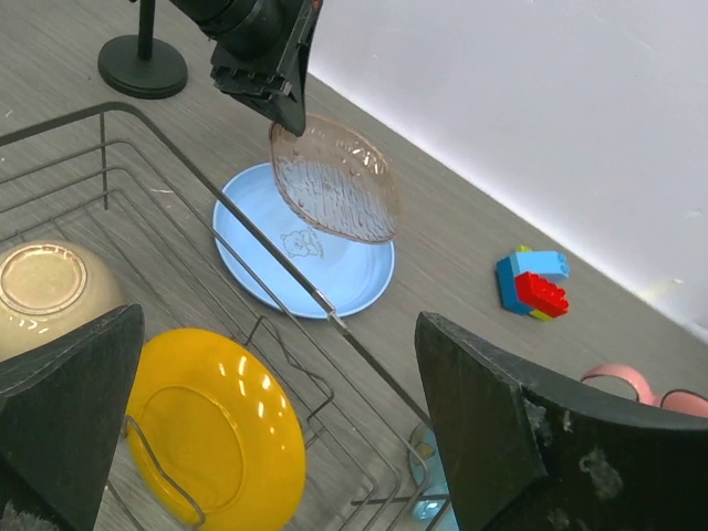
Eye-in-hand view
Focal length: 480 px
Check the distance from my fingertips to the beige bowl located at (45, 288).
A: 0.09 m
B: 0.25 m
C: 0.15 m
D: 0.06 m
B
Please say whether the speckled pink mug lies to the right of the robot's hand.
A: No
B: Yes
B
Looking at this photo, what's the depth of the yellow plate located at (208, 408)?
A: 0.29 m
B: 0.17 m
A
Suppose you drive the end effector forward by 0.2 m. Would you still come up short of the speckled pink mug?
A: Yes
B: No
B
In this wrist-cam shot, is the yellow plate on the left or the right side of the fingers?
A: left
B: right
A
